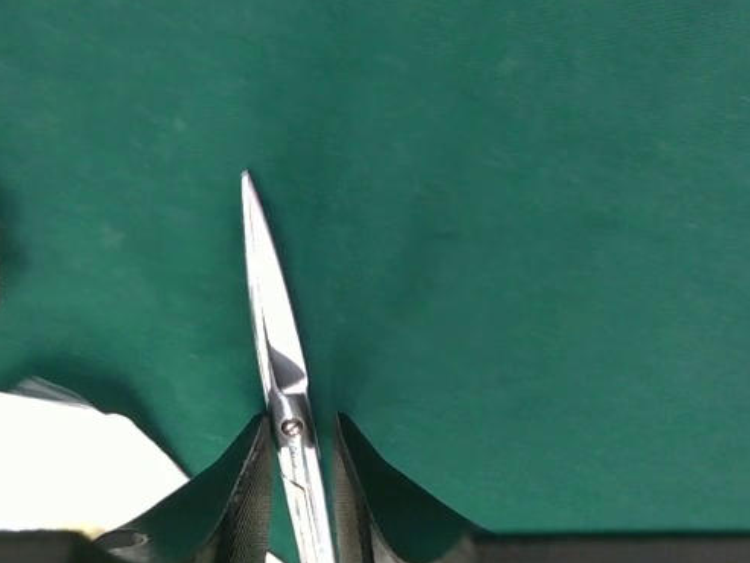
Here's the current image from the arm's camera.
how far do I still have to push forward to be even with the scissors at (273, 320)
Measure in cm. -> 0.9 cm or so.
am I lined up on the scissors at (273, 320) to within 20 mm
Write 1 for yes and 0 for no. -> 0
